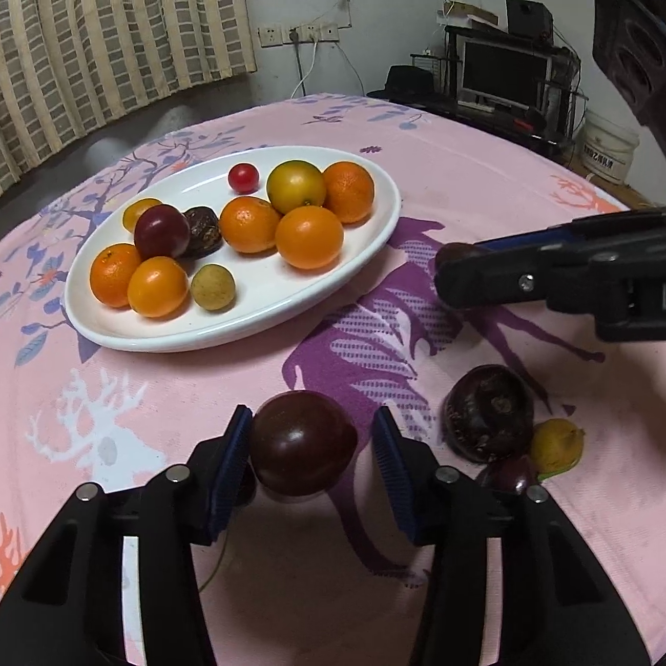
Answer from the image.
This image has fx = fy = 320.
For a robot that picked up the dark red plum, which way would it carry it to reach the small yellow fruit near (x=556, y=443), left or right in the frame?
Right.

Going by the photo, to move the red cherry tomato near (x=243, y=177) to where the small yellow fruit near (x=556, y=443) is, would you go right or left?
Right.

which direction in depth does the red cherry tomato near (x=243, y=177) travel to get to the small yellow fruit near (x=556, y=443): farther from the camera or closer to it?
Closer.

